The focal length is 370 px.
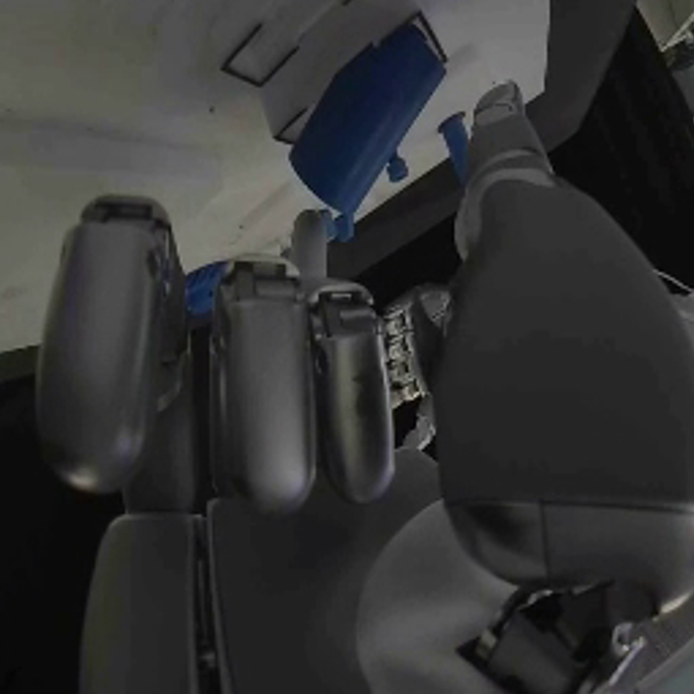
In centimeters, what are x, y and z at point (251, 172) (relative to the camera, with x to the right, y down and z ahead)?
(-5.2, -7.2, 18.0)

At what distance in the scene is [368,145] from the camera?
0.386ft

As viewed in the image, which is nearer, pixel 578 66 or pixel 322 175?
pixel 322 175

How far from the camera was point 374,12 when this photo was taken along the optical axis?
9.3cm

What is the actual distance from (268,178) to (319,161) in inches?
3.39

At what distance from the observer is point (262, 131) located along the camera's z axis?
0.496 ft

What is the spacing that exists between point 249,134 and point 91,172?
0.234ft

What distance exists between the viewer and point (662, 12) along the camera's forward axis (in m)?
0.740

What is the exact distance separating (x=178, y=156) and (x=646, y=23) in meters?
1.595

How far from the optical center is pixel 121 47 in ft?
0.253

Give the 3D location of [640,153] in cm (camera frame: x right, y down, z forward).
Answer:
(103.8, -49.8, 93.0)

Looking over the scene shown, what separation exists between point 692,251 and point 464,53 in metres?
1.414

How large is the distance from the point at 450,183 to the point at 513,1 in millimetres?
310

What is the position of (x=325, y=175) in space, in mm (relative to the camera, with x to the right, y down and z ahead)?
(-8, -48, 122)

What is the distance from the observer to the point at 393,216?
1.476 feet

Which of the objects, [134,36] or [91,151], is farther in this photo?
[91,151]

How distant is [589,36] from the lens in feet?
0.653

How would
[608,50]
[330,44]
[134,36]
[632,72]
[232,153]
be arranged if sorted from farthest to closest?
[632,72] → [608,50] → [232,153] → [330,44] → [134,36]

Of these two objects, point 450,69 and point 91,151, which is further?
point 450,69

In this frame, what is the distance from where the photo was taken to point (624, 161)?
959 millimetres

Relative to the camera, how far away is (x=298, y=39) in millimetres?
95

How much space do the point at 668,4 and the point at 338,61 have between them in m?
1.536

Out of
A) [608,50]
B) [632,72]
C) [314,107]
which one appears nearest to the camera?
[314,107]
